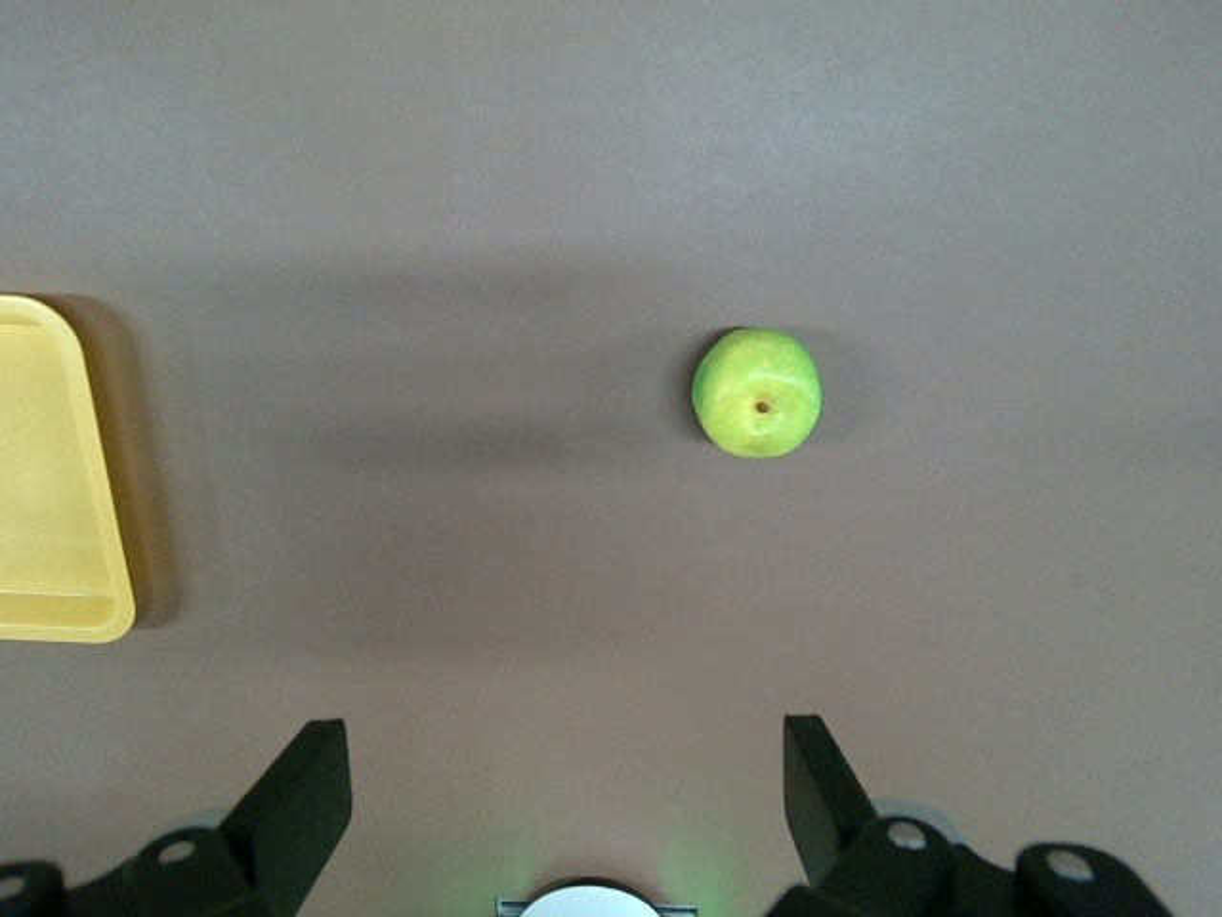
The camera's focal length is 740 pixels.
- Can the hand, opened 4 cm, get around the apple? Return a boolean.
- False
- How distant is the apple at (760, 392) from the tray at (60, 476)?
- Roughly 51.4 cm
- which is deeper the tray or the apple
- The tray
